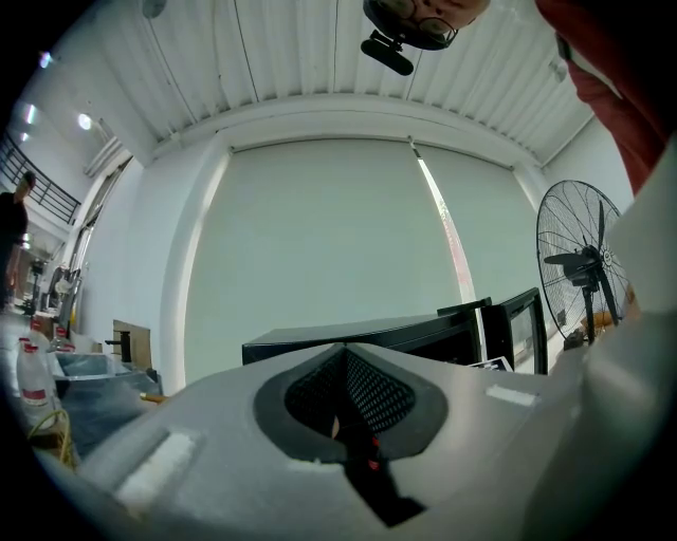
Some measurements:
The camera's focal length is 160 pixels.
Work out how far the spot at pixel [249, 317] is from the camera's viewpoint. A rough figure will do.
0.73 metres

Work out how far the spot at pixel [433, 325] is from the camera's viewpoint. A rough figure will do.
0.20 metres

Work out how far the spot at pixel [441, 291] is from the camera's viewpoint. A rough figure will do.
0.83 metres

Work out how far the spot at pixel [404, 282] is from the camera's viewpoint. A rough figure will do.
0.83 metres

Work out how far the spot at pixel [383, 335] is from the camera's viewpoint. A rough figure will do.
0.18 metres

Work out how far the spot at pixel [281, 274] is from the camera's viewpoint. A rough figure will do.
0.81 metres

